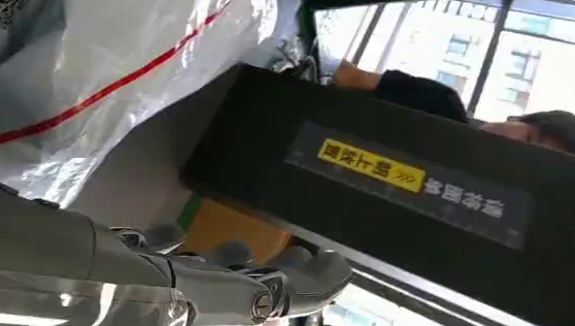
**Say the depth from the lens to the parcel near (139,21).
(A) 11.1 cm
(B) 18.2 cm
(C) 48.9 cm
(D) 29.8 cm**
B

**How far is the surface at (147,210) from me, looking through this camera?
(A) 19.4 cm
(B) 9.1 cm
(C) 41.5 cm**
C

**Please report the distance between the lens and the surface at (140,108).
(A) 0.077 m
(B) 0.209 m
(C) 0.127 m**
B

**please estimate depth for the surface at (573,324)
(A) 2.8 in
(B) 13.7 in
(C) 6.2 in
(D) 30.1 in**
B

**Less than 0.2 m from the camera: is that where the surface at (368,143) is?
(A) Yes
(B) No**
B

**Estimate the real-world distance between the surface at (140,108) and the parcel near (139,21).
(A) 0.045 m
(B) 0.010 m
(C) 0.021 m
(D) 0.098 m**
A

